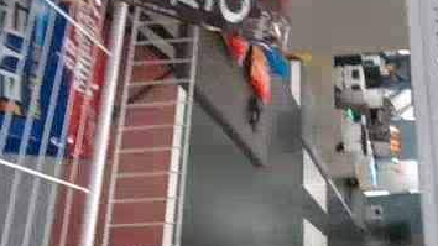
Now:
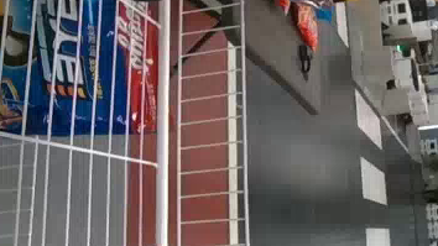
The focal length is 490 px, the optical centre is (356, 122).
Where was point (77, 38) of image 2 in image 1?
[20, 55]
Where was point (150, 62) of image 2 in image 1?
[95, 87]
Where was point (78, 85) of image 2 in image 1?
[15, 102]
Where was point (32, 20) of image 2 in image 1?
out of view
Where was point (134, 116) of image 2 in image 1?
[70, 139]
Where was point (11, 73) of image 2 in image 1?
out of view
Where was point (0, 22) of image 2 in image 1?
out of view
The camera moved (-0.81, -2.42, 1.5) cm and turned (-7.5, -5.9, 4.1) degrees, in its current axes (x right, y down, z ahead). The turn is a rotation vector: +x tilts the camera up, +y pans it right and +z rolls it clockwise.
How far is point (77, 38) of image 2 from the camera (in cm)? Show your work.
In image 1: (20, 55)
Lens distortion: too large to triangulate
Depth by eye ≈ 48.4 cm
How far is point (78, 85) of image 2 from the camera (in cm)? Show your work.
In image 1: (15, 102)
Lens distortion: too large to triangulate
Depth by eye ≈ 48.5 cm
